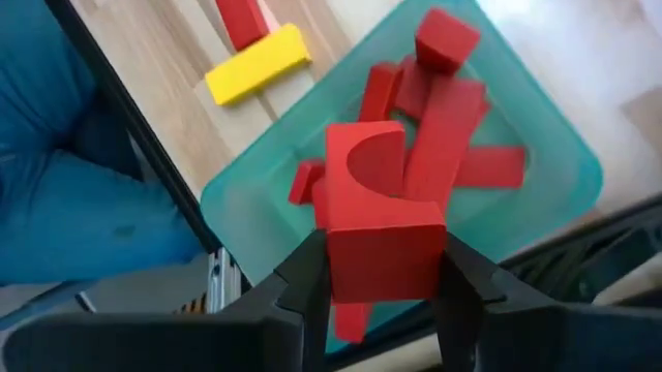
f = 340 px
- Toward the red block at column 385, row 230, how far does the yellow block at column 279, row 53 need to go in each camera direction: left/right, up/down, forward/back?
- right by 1.9 inches, down by 4.0 inches, back by 5.7 inches
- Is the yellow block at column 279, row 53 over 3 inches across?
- no
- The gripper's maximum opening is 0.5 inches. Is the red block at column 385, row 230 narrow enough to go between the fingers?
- no
